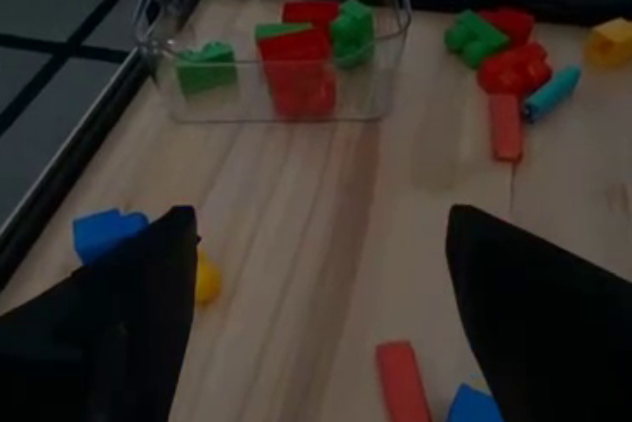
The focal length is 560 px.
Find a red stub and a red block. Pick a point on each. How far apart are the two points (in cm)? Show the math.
Red stub: pixel (506, 118), depth ≈ 52.0 cm
Red block: pixel (513, 73), depth ≈ 54.4 cm
Gap across the image ≈ 4.8 cm
Depth gap = 54.4 - 52.0 = 2.4 cm
Straight-line distance = √(gap across the image² + depth gap²) = √(4.8² + 2.4²) = 5.4 cm
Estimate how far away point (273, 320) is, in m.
0.42
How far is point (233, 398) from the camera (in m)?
0.38
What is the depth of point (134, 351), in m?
0.07
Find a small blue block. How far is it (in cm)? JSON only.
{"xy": [99, 230], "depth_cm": 45.2}
